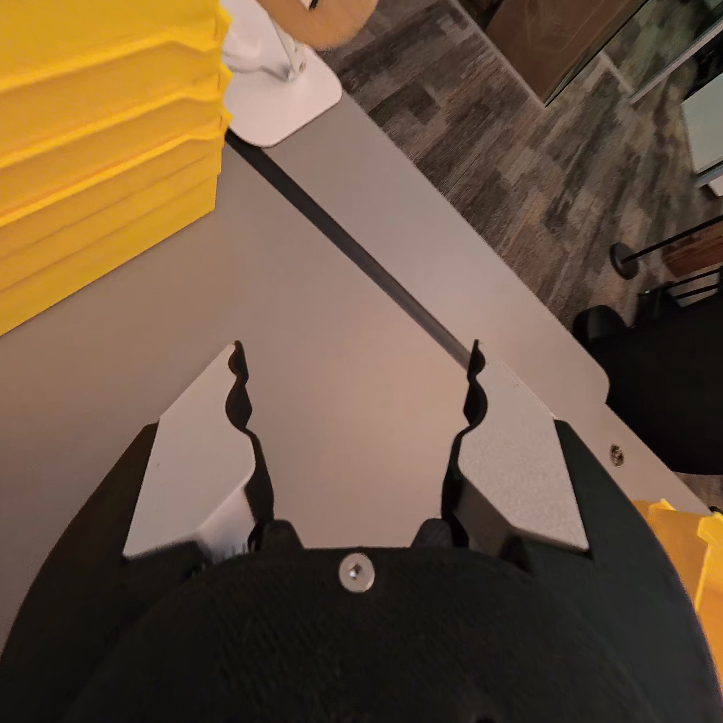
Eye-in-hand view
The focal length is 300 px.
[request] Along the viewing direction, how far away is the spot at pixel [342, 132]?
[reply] Somewhere near 36.7 centimeters.
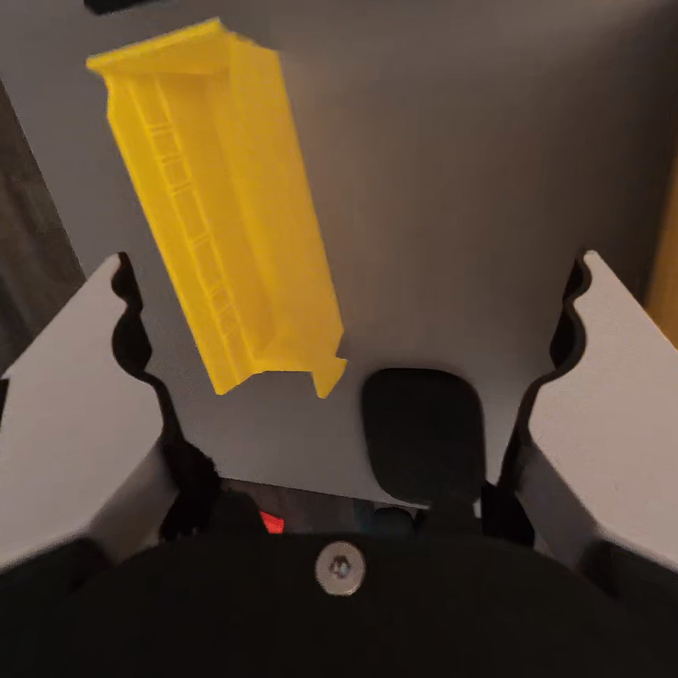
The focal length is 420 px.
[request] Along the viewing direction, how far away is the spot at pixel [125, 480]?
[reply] Somewhere near 6.8 centimeters.
